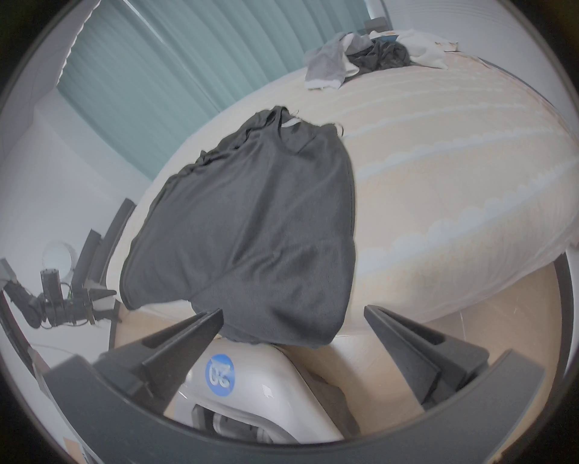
Operator: How far apart, point to point, are pixel x=427, y=183 and pixel x=347, y=95 in centimetres?
Robot: ~26.5 centimetres
Operator: Does pixel x=347, y=95 lie farther from the camera than pixel x=282, y=181? True or false?
Robot: True
Operator: Compute the norm of the vector from pixel x=318, y=187 to pixel x=415, y=190. Measure in centimetres.
Robot: ~8.3 centimetres
Operator: Say the depth of pixel x=427, y=183. Measure in centimetres.
Robot: ~9.9 centimetres
Operator: ok so pixel x=229, y=299 and pixel x=415, y=190, which one is further away from the camera in this shot
Robot: Pixel x=229, y=299
Operator: Say the depth of pixel x=416, y=146. Measure in centimetres.
Robot: ~11.8 centimetres
